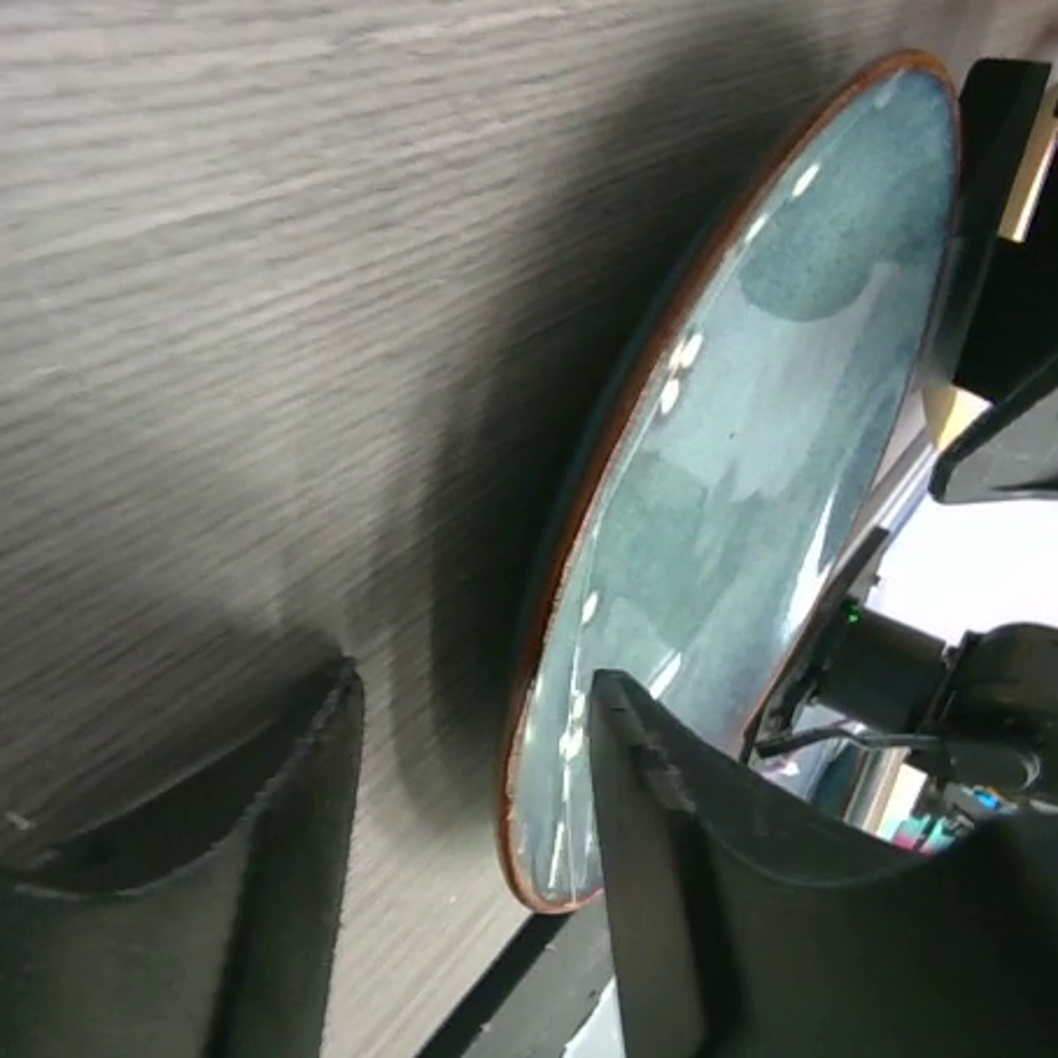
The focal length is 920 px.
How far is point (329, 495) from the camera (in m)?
0.128
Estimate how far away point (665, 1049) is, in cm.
8.6
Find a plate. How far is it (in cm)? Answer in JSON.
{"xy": [739, 436], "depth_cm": 21.5}
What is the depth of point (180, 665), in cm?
11.7
